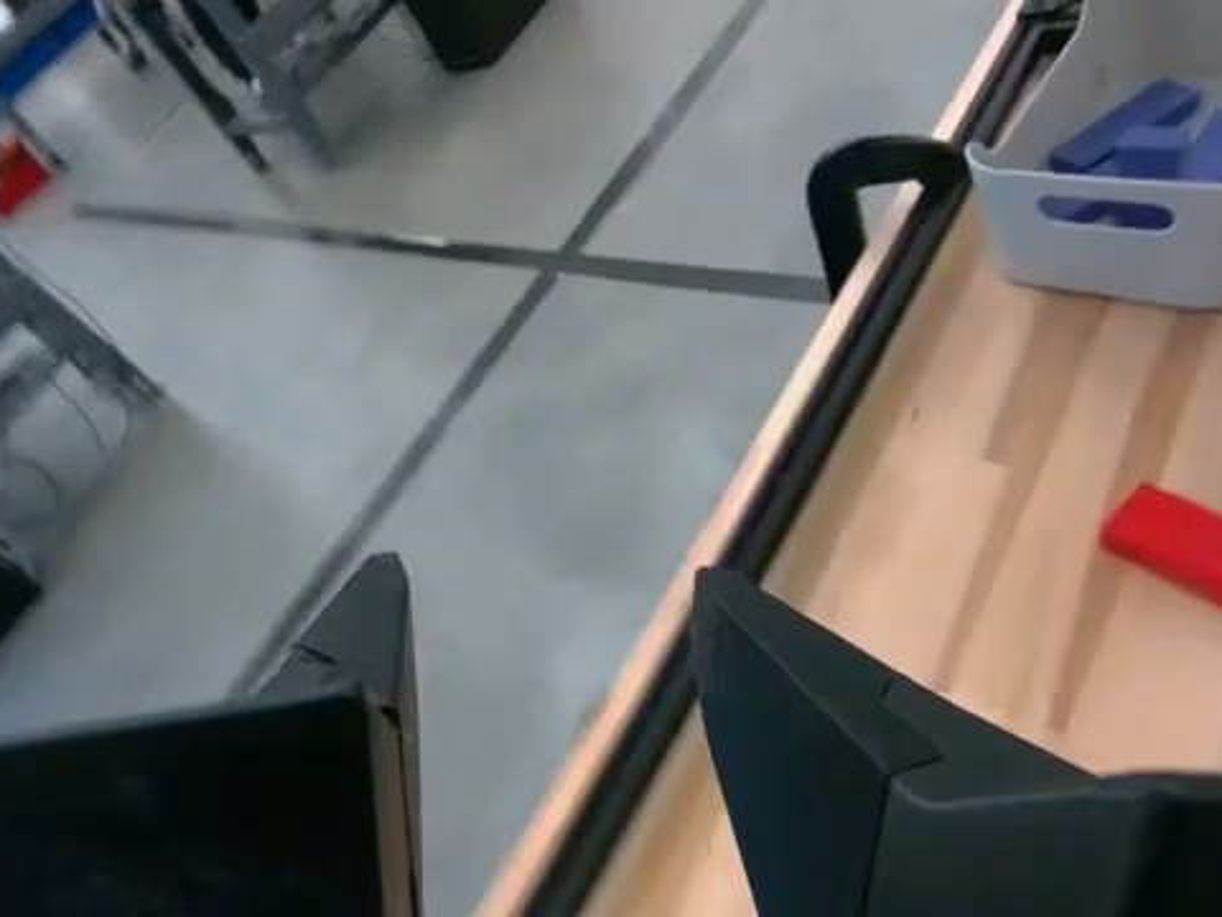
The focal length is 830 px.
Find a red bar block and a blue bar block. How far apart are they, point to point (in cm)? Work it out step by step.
Red bar block: at (1182, 538), depth ≈ 32.3 cm
Blue bar block: at (1164, 103), depth ≈ 45.4 cm
Difference across the image ≈ 24.8 cm
Depth difference = 45.4 − 32.3 = 13.1 cm
Distance = √(difference across the image² + depth difference²) = √(24.8² + 13.1²) = 28.0 cm
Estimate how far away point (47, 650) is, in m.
2.228
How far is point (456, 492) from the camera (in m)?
1.852
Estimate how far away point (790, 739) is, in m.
0.075
